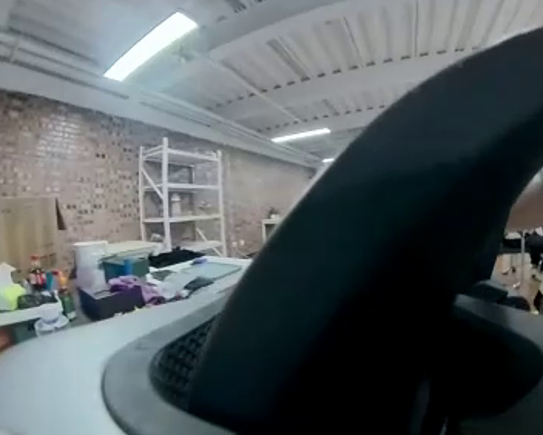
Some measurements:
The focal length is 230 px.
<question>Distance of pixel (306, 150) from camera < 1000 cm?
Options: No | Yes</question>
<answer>Yes</answer>
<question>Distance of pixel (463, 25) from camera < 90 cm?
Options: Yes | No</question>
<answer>No</answer>
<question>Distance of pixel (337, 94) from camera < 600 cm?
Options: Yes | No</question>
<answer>Yes</answer>
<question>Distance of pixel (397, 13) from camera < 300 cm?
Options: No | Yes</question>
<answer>Yes</answer>
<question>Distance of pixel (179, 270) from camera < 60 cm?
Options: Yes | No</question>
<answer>No</answer>
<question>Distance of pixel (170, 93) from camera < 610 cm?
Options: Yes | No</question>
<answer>Yes</answer>
